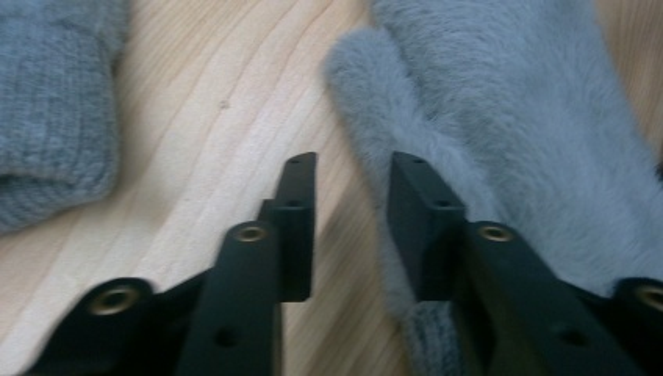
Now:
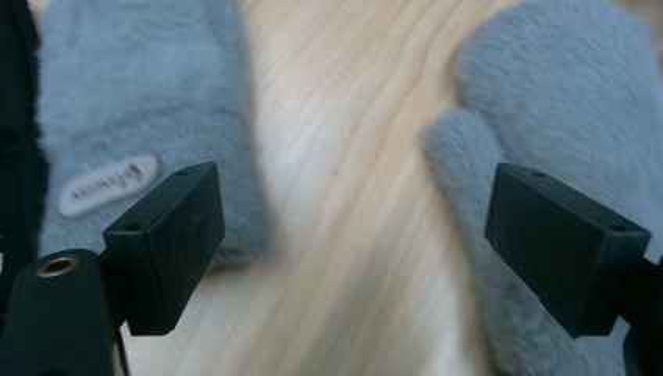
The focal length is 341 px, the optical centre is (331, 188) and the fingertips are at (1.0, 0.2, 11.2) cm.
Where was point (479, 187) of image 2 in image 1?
[374, 108]
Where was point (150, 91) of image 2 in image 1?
out of view
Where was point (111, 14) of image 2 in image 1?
out of view
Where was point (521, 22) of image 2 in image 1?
out of view
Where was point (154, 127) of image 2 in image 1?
out of view
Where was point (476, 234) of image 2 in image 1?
[373, 164]
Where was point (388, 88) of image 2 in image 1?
[293, 13]
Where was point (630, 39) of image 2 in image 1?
out of view
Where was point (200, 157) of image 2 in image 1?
[10, 69]
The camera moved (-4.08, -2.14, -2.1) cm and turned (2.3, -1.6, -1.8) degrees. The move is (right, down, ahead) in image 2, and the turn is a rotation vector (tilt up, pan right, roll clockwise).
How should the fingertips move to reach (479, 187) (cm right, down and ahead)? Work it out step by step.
In image 1: (374, 108)
Lens distortion: small
Without the rotation = (374, 108) rotated by (-2.3, 1.6, 1.8) degrees = (386, 124)
Parallax in x = 386 - 479 = -93 px
Pixels from centre = 386 - 331 = 55 px
Depth = (focal length * move right - pixels from centre * move ahead) / parallax = (341 * (-4.08) - 55 * (-2.1)) / (-93) = (-1391.28 - (-115.5)) / (-93) = -1275.78 / (-93) = 13.7 cm
Right of the camera = (x - centre x) * depth / focal length = (479 - 331) * 13.7 / 341 = 5.9 cm
Down from the camera = (y - centre y) * depth / focal length = (187 - 188) * 13.7 / 341 = 0.0 cm
From the fingertips = (right, down, depth) - fingertips = (5.9, 0.0, 13.7) - (1.0, 0.2, 11.2) = (4.9, -0.2, 2.5) cm
Between the fingers? no
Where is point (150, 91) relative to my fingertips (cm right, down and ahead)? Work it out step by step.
In image 1: out of view, so can't triangulate
Depth by eye ≈ 13.9 cm
Right of the camera = (x - centre x) * depth / focal length = (150 - 331) * 13.9 / 341 = -7.4 cm
Down from the camera = (y - centre y) * depth / focal length = (91 - 188) * 13.9 / 341 = -4.0 cm
From the fingertips = (right, down, depth) - fingertips = (-7.4, -4.0, 13.9) - (1.0, 0.2, 11.2) = (-8.4, -4.2, 2.7) cm
Between the fingers? no
